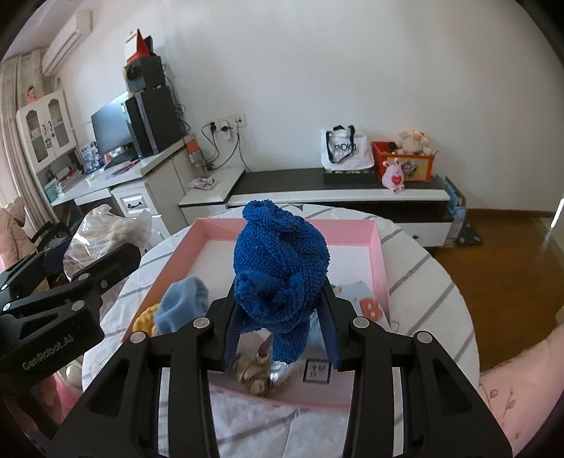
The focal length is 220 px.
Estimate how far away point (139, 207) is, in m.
0.979
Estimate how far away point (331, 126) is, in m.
1.083
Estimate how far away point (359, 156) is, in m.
1.028
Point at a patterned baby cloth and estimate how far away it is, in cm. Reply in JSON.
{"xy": [366, 302], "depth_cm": 14.7}
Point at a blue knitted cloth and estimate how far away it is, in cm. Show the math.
Position in the image: (282, 260)
Opposite edges: (234, 272), (320, 291)
Apparent span = √((320 − 234)² + (291 − 272)²) = 88 px
Real span ≈ 4.0 cm
Depth = focal length × real span / apparent span = 220 × 4.0 / 88 = 10.0 cm
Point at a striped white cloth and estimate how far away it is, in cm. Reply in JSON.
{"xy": [434, 278], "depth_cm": 22.7}
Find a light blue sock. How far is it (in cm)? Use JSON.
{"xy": [183, 304], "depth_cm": 16.7}
